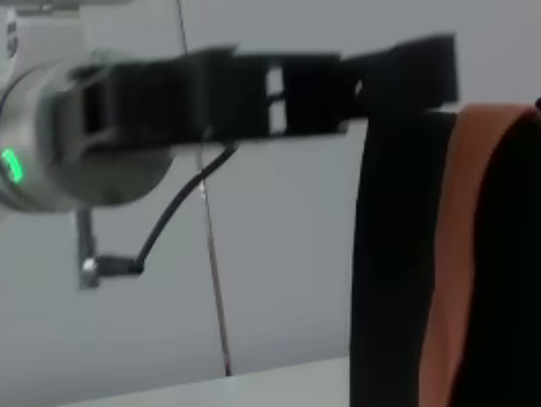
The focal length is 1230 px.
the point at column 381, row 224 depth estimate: 38.9 cm
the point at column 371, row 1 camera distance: 82.4 cm
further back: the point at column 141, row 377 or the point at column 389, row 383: The point at column 141, row 377
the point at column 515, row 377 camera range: 34.9 cm
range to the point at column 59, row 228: 80.2 cm
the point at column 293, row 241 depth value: 83.5 cm
